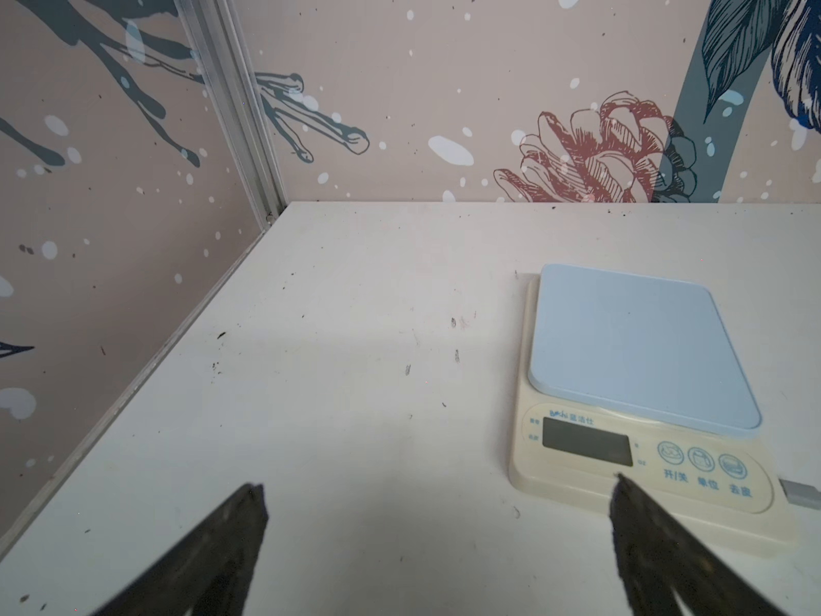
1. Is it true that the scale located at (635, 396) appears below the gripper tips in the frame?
No.
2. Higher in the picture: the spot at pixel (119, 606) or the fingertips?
The fingertips.
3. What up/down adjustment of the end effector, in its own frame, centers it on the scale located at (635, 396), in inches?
Down 2.2 in.
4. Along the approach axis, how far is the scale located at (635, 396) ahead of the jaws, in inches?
Around 4.0 in.
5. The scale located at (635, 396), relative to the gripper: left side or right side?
Right.
